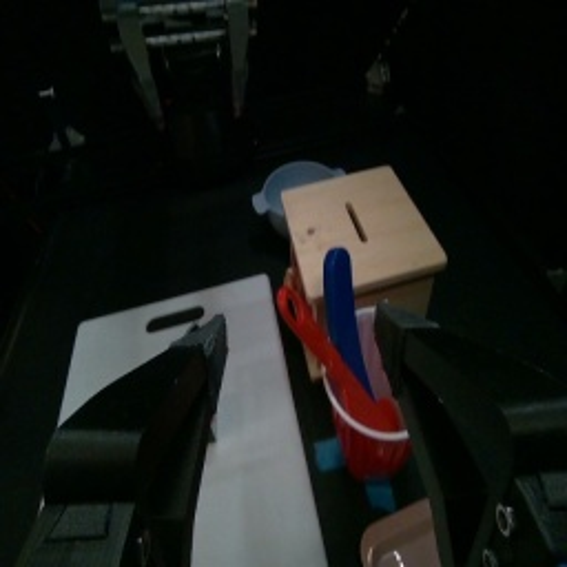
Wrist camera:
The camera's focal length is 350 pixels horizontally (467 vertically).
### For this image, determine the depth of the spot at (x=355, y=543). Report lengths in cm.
It's 32.1cm away.

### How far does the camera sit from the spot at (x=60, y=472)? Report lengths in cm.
Looks like 7.0cm.

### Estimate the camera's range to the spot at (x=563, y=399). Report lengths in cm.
Its depth is about 7.4cm.

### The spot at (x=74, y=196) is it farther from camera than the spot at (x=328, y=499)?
Yes

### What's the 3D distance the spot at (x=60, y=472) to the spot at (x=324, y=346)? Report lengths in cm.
My estimate is 23.1cm.

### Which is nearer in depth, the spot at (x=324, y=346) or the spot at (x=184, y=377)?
The spot at (x=184, y=377) is the nearer one.

